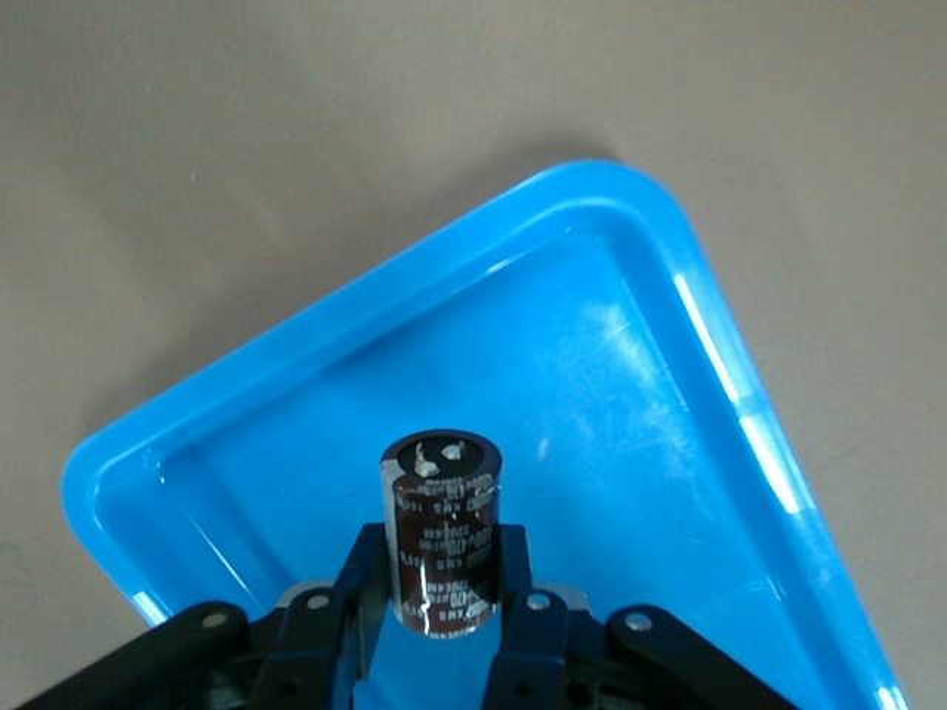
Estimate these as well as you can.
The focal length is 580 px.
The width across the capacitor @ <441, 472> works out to 1.0 inches.
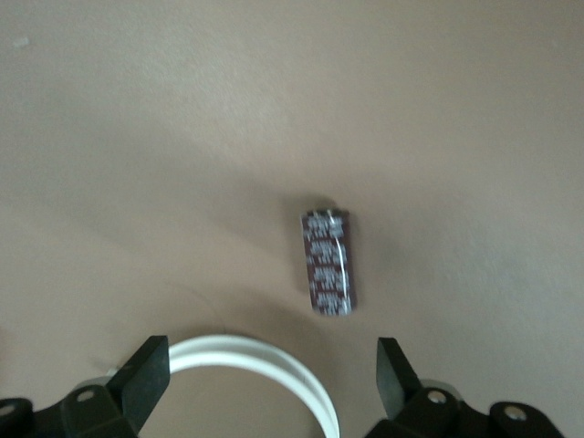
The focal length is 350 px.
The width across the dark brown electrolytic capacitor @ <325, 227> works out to 1.0 inches.
